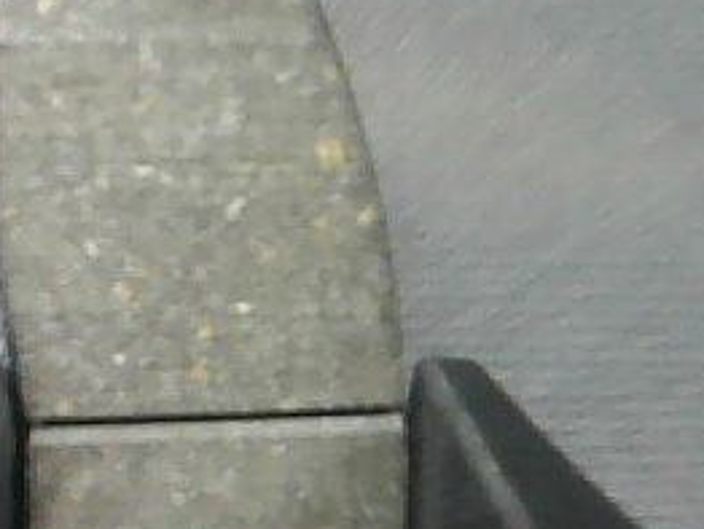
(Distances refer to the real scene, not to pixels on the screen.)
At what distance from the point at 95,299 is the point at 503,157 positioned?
0.366ft

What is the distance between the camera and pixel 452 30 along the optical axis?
0.211 metres

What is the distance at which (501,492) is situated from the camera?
99 mm

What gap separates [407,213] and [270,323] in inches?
3.81

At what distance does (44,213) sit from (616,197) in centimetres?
12.4

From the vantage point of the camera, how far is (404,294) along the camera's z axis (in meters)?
0.207

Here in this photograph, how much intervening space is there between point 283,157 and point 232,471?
0.089ft

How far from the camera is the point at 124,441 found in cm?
11.3

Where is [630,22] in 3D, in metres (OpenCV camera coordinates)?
(0.044, -0.039, 0.215)

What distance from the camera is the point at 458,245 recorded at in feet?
0.684

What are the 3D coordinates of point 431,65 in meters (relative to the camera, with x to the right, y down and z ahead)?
(0.013, -0.031, 0.210)

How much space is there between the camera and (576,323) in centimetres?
21.0

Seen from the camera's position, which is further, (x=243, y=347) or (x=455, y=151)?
(x=455, y=151)

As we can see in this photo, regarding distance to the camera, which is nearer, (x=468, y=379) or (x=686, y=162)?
(x=468, y=379)

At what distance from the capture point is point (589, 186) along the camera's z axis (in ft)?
0.697

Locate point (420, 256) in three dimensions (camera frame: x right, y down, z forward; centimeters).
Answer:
(1.0, -0.1, 20.8)

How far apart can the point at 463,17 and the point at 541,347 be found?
0.053 metres

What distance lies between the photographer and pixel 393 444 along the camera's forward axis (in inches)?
4.59

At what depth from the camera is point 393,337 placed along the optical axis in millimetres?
116

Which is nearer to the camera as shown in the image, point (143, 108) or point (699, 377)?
point (143, 108)
